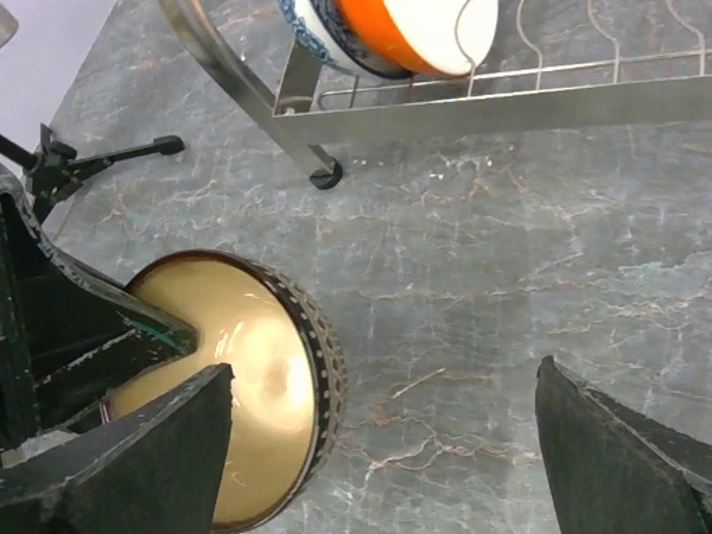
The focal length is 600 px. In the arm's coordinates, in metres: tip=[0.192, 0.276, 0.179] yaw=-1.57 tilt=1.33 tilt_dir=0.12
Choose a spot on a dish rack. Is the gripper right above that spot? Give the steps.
Dish rack: at (629, 48)
Going straight down, the gripper lands at: (538, 472)
Gap right in the picture ≈ 0.077 m
Gap up in the picture ≈ 0.238 m
Picture right, in the arm's axes = (cos(yaw), sin(yaw)) = (cos(-1.57), sin(-1.57)) = (0.001, -1.000)
Picture up, in the arm's axes = (-sin(yaw), cos(yaw)) = (1.000, 0.001)
Move = gap right × picture right + gap up × picture up = 0.077 × (0.001, -1.000) + 0.238 × (1.000, 0.001) = (0.238, -0.077) m
Goal = tip + move = (0.192, 0.276) + (0.238, -0.077) = (0.430, 0.199) m
Distance to move = √(0.238² + (-0.077)²) = 0.250 m
Lined up (within 0.02 m)? 0.250 ≥ 0.02, so no
